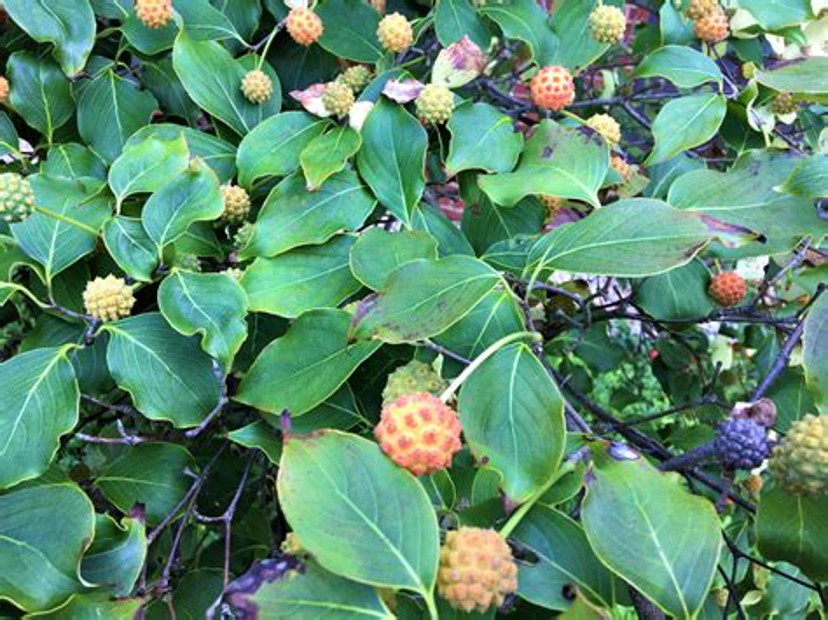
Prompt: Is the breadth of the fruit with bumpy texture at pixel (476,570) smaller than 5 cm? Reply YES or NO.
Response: YES

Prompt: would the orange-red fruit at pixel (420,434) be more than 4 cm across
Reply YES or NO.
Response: NO

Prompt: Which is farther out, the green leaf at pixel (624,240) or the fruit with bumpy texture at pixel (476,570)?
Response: The green leaf

